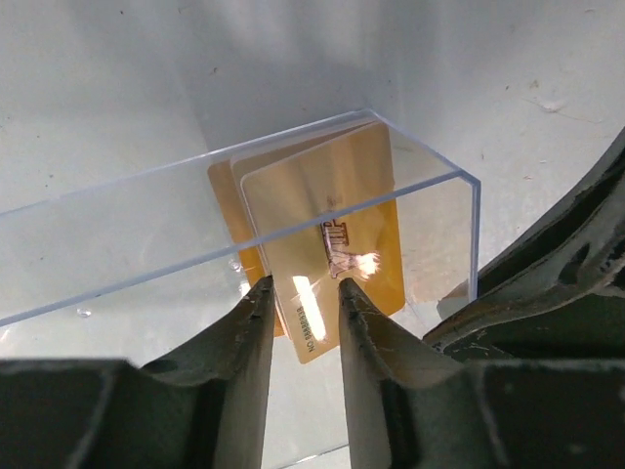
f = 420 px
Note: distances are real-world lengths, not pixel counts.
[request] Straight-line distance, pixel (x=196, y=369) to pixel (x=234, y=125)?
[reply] 9.9 cm.
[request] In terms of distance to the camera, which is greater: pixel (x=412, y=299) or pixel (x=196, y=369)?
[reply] Pixel (x=412, y=299).
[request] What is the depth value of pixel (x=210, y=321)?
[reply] 19.9 cm.
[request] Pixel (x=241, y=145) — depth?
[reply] 15.3 cm.
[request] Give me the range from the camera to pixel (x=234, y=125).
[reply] 14.9 cm.
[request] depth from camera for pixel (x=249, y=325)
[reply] 9.9 cm.
